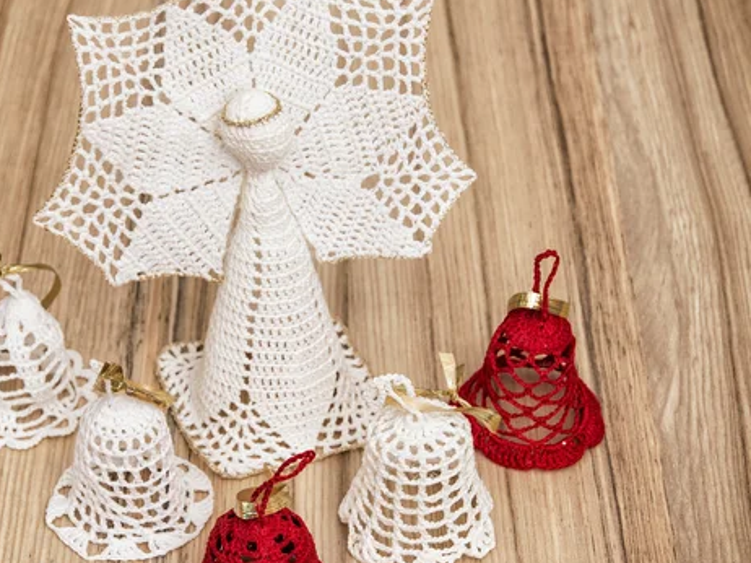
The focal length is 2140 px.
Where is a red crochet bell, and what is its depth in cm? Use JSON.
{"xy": [535, 384], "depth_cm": 79.7}
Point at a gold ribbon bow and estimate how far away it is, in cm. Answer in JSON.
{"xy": [446, 397], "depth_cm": 73.9}
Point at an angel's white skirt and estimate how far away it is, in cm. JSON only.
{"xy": [267, 352], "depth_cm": 77.4}
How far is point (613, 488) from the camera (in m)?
0.785
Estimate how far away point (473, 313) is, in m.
0.849
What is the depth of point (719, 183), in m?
0.897
